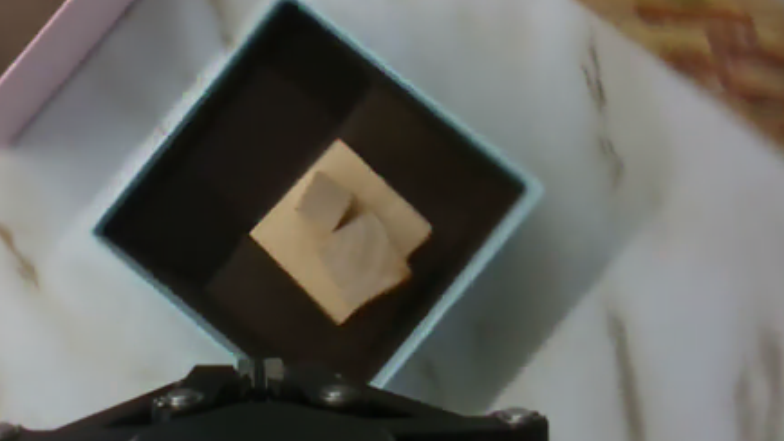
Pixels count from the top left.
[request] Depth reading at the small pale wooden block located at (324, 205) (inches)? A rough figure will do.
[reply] 14
